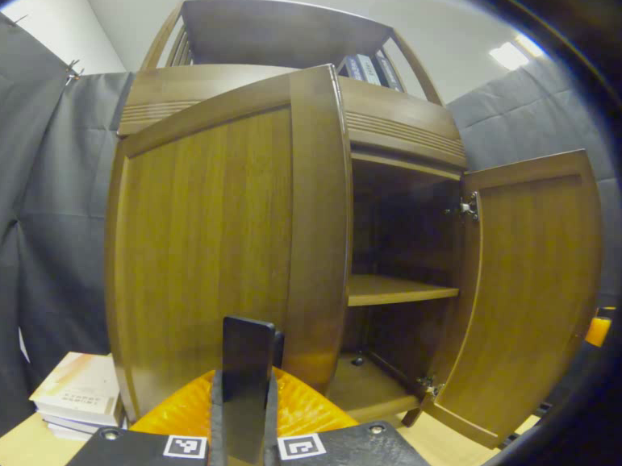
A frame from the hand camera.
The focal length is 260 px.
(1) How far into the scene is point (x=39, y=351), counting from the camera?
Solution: approximately 44.4 cm
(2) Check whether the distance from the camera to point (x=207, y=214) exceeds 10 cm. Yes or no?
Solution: yes
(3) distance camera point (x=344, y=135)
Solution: approximately 15.9 cm
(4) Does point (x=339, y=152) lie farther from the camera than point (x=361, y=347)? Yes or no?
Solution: no
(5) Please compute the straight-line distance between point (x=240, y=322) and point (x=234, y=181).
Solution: approximately 11.5 cm
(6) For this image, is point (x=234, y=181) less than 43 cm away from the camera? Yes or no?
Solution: yes
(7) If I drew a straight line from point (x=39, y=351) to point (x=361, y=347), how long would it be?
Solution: approximately 117.8 cm
